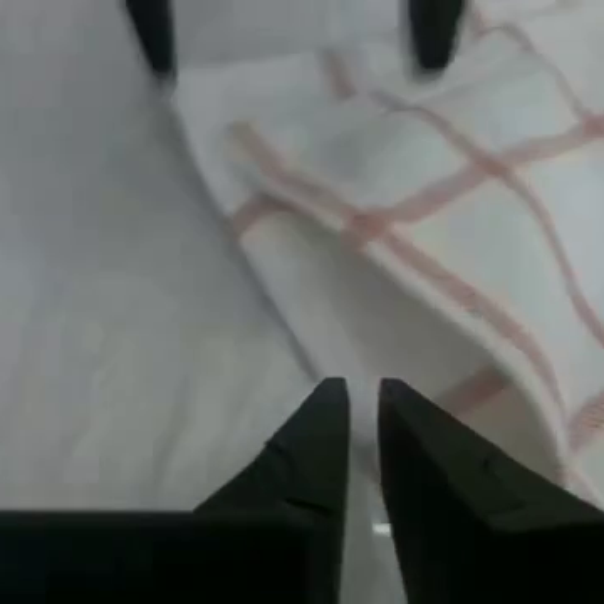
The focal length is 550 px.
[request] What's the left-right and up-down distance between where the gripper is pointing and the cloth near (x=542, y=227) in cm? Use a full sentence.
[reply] To point right at the cloth near (x=542, y=227), I need to shift 5.2 cm to the right and 2.3 cm up.
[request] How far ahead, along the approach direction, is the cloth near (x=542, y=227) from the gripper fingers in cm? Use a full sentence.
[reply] The forward distance from the fingertips along the tool axis to the cloth near (x=542, y=227) is 5.1 cm.
